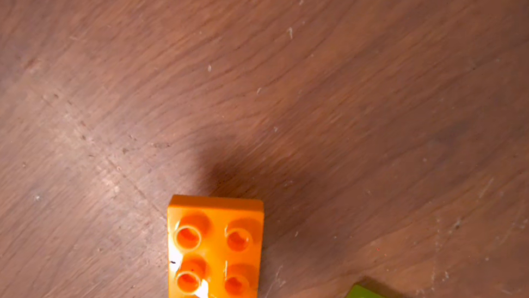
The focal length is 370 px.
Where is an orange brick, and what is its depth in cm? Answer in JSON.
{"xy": [215, 227], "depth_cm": 12.2}
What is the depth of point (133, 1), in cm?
12.5
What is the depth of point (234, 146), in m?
0.14
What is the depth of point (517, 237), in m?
0.15
